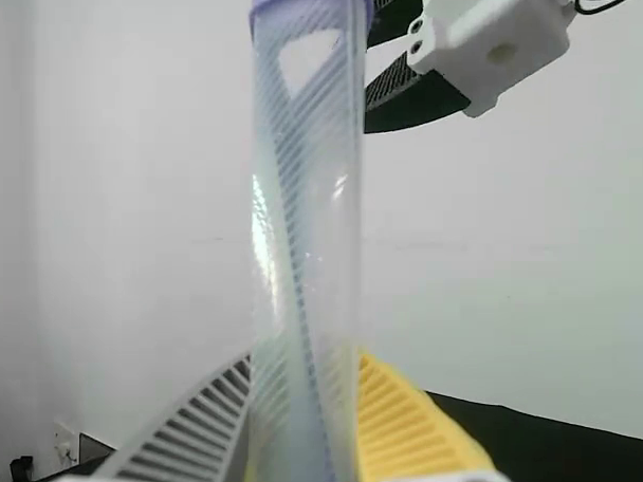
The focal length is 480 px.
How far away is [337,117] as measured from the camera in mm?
133

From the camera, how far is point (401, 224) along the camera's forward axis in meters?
0.613

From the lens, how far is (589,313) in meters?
0.503

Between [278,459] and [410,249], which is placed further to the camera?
[410,249]

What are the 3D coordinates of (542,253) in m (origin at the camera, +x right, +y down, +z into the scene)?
(0.238, 0.013, 0.525)

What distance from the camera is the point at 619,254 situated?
485mm

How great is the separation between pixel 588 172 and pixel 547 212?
5.5 centimetres

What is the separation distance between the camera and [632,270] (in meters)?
0.479

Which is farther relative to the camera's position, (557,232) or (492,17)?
(557,232)

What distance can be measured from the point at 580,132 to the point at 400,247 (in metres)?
0.235

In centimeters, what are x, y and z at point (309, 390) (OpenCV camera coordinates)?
(-0.3, 3.9, 12.7)

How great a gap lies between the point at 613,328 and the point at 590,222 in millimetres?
109

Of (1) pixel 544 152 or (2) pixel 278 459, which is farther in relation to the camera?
(1) pixel 544 152

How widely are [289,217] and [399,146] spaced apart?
496 millimetres

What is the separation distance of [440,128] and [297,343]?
498 mm

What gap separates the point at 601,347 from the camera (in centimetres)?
49.9

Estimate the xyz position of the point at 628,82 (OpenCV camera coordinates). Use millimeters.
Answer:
(298, -153, 471)

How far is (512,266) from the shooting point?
54.2 cm

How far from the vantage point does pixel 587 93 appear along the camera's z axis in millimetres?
492

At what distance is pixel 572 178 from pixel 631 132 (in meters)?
0.066

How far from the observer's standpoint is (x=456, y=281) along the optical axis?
1.905ft
